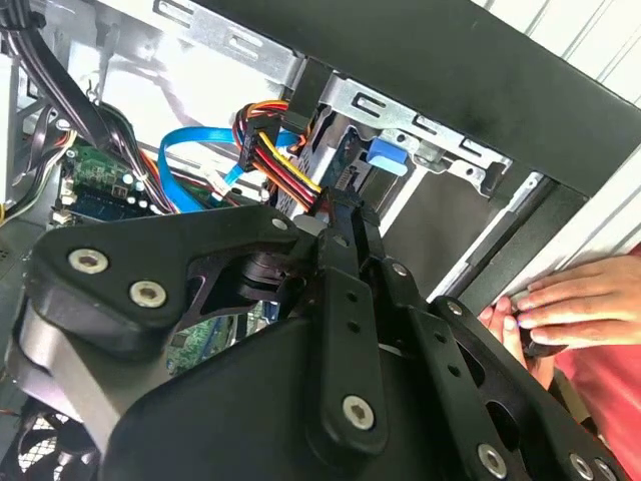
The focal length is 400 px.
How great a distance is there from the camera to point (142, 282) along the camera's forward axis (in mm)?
74

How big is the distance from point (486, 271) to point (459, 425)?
0.13m

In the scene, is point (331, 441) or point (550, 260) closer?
point (331, 441)

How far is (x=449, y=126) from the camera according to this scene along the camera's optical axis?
144mm

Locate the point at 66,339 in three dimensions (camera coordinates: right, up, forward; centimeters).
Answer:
(-4.3, -1.7, 6.7)

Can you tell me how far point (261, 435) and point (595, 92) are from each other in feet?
0.51

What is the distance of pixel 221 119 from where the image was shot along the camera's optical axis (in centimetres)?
31.0

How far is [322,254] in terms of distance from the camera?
0.11 metres

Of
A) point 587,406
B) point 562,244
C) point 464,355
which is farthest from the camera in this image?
point 587,406

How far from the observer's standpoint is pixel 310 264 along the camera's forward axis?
0.381ft

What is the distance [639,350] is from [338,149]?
0.63 meters

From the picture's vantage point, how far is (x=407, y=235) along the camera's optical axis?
286 millimetres

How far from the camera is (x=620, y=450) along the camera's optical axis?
592mm

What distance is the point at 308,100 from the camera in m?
0.14

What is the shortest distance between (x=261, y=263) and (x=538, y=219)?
127mm

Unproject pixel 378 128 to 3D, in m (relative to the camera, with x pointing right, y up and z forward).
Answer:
(0.024, 0.044, 0.160)

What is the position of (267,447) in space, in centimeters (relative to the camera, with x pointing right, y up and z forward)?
(-0.8, -3.3, 6.1)

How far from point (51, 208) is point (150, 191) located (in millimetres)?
133

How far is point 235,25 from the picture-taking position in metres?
0.12

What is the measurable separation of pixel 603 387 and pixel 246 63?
738 millimetres

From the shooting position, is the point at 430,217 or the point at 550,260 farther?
the point at 550,260

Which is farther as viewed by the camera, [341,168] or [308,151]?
[308,151]

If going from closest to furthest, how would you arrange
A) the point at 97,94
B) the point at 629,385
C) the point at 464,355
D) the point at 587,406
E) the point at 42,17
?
the point at 464,355 < the point at 42,17 < the point at 97,94 < the point at 629,385 < the point at 587,406
